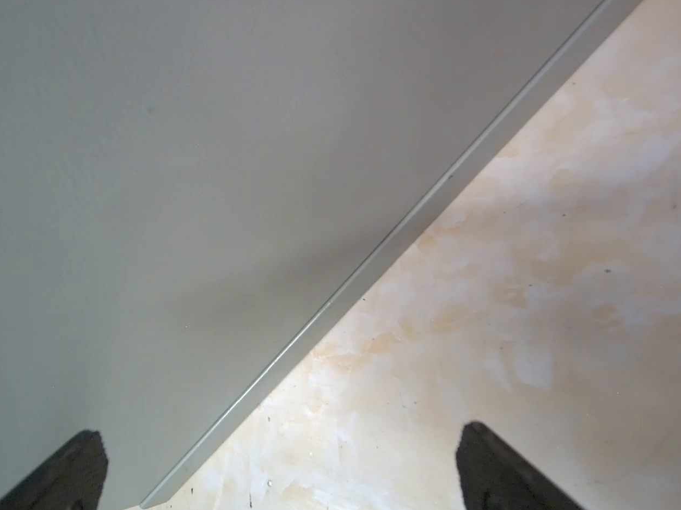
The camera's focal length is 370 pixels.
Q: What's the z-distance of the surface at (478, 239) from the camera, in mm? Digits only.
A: 180
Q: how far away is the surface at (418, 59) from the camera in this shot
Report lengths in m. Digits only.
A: 0.116
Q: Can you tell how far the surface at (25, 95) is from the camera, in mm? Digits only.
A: 58
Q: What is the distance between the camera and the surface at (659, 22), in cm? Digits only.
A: 16.5
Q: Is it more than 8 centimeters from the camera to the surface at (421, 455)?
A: yes
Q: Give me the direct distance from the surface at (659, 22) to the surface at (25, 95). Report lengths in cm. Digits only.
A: 22.0
